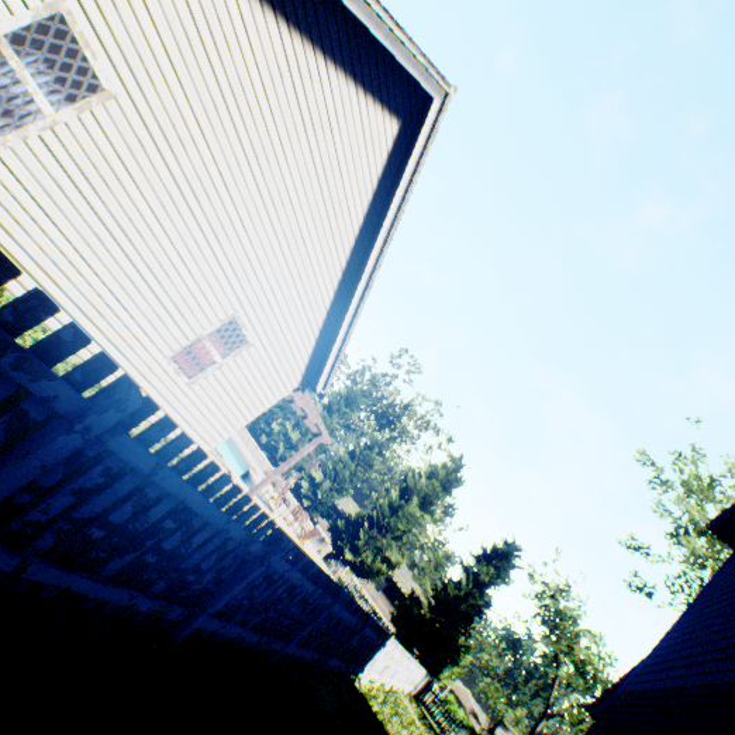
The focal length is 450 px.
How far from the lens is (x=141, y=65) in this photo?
5116 millimetres

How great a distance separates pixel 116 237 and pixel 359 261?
16.4 feet

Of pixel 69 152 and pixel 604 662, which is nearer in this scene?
pixel 69 152

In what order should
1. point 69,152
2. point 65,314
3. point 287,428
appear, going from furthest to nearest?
point 287,428, point 65,314, point 69,152

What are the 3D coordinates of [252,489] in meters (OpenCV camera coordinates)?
(-3.32, 3.45, 12.94)

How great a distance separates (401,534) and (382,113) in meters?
33.4

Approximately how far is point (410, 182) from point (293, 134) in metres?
2.63

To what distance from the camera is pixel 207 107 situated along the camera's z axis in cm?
589

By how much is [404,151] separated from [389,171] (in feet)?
1.55

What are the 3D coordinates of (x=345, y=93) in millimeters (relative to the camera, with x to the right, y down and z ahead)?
(-369, -4516, 7115)

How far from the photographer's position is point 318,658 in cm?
785

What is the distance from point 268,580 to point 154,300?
480 cm

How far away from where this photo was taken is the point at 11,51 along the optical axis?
170 inches

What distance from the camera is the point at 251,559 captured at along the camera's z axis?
4168 mm

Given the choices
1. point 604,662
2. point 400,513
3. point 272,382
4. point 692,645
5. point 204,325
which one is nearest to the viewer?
point 692,645

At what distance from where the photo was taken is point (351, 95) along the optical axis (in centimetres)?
719

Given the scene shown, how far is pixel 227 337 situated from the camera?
9.02 metres

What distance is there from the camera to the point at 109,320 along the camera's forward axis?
6.84m

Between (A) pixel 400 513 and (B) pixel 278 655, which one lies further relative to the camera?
(A) pixel 400 513

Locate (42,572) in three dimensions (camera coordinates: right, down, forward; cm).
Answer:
(-181, 114, 247)

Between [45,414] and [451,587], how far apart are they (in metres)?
35.8

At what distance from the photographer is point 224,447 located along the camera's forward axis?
30.4 meters
